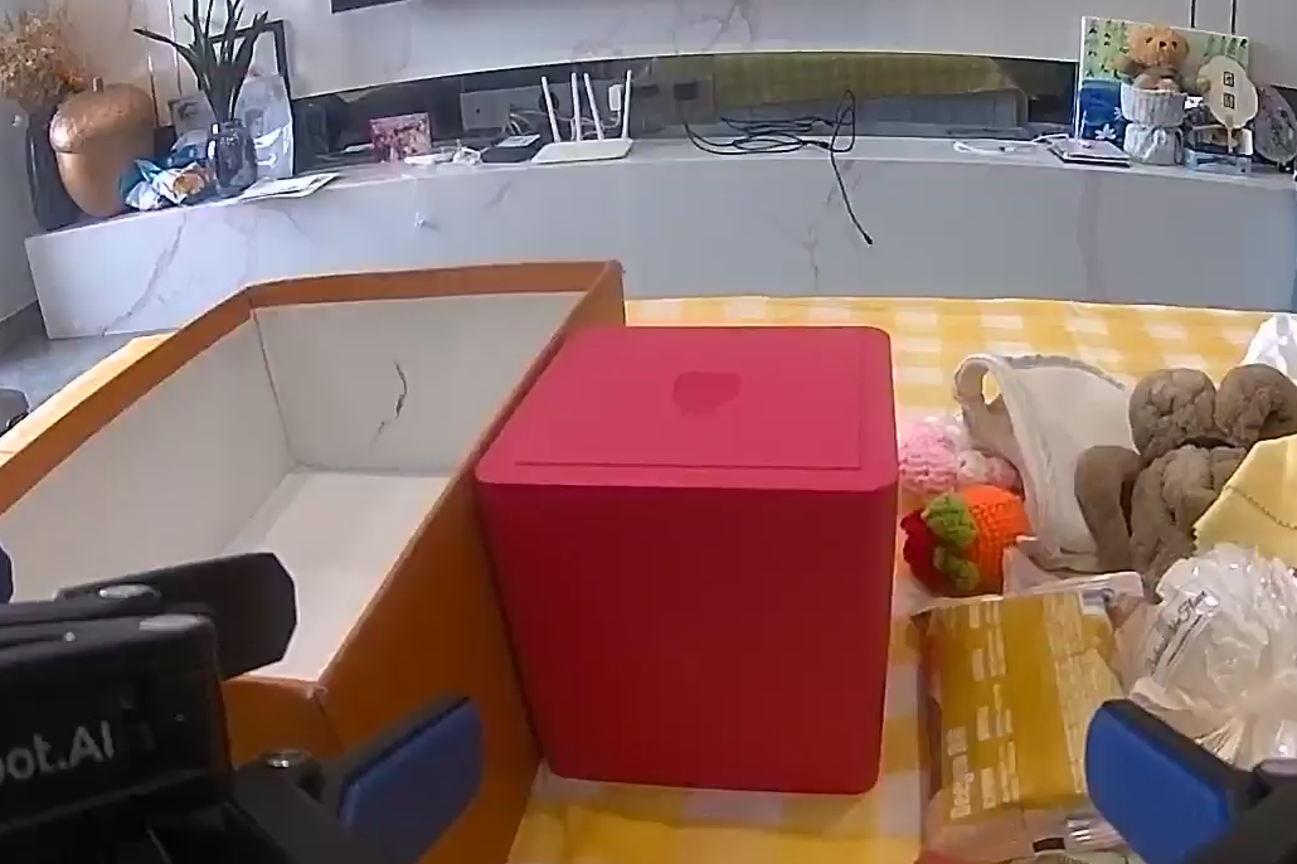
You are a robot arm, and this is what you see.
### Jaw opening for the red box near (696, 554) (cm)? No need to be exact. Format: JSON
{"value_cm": 11}

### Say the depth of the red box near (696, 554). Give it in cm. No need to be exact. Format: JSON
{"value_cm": 25}

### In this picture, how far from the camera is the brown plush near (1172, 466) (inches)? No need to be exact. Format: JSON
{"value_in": 14}

